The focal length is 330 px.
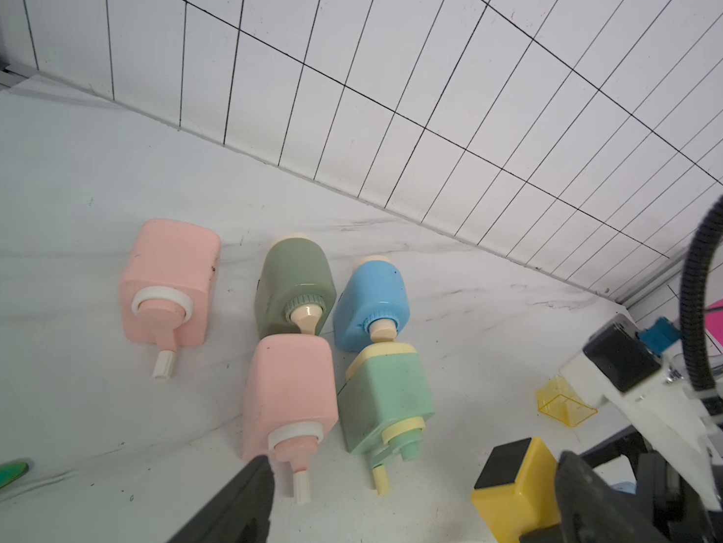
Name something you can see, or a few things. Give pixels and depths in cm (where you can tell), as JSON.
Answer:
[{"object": "bright blue sharpener", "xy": [372, 306], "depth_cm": 30.3}, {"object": "mint-green sharpener", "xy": [384, 396], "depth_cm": 24.9}, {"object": "clear yellow tray", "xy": [566, 405]}, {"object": "olive sharpener", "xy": [295, 284], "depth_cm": 27.9}]

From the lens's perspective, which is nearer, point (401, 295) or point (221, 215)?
point (401, 295)

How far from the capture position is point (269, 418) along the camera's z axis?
8.37 inches

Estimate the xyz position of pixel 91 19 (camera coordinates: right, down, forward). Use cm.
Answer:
(-30.6, -27.0, 43.0)

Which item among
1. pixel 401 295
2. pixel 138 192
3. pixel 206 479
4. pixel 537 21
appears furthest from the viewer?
pixel 537 21

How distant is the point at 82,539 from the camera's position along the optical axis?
206mm

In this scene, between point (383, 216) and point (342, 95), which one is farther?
point (383, 216)

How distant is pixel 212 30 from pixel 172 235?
0.978 feet

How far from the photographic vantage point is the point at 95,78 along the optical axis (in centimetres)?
47.0

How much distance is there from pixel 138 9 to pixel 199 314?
0.37m

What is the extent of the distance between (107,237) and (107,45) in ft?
0.86

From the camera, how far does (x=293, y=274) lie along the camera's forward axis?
11.20 inches

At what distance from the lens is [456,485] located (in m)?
0.31

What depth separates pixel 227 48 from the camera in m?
0.44

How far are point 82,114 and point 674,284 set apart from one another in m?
1.07

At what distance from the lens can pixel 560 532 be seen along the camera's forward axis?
0.580ft

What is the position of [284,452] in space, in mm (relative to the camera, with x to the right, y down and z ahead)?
(-47, 108, 215)

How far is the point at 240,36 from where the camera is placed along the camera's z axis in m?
0.43
